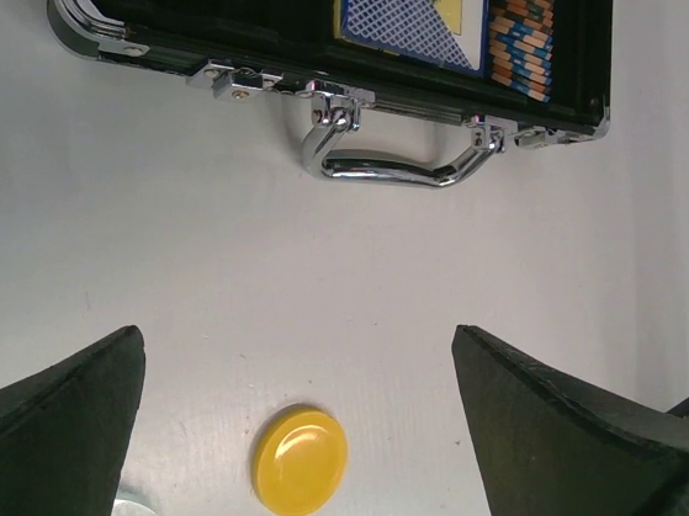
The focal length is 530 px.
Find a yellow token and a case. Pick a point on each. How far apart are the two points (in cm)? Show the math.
Yellow token: at (300, 451), depth: about 24.4 cm
Case: at (234, 32), depth: about 17.3 cm
Gap in the image plane: about 16.2 cm
Depth gap = 24.4 - 17.3 = 7.1 cm
Distance = sqrt(gap in the image plane^2 + depth gap^2) = sqrt(16.2^2 + 7.1^2) = 17.7 cm
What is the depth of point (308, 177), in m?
0.242
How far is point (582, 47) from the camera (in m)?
0.302
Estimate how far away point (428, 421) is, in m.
0.297
